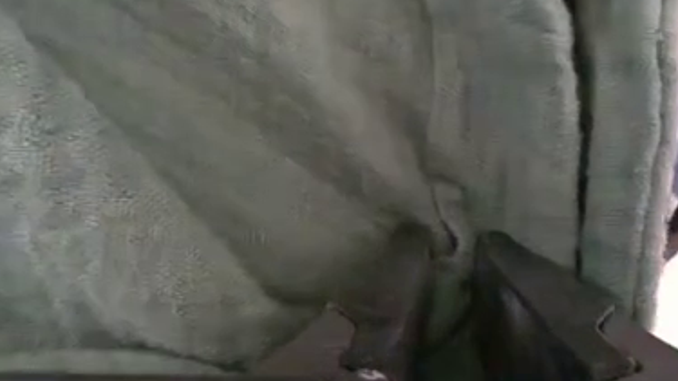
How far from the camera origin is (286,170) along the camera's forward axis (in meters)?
0.12

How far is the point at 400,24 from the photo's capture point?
12.1 centimetres

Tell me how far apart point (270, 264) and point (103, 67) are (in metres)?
0.05

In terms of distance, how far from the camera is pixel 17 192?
0.11m

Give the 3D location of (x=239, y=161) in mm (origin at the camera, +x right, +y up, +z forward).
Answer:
(-20, 6, 120)

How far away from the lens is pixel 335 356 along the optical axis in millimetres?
62

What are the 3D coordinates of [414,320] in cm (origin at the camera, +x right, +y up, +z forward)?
(1.0, -1.7, 7.8)

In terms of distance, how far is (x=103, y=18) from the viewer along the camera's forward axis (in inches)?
4.50

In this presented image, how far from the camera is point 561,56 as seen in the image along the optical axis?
0.10m

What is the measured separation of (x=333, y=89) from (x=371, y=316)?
0.06 meters

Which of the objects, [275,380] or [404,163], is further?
[404,163]

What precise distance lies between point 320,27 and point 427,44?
23 mm

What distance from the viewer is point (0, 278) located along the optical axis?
11.3 centimetres

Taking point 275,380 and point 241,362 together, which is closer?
point 275,380

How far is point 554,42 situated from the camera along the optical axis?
0.340 feet

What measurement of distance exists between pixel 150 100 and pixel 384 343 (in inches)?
3.00

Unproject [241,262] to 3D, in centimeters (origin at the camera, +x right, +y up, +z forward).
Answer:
(-2.0, -1.5, 12.4)

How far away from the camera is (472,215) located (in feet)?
0.40

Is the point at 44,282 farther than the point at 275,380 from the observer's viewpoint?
Yes
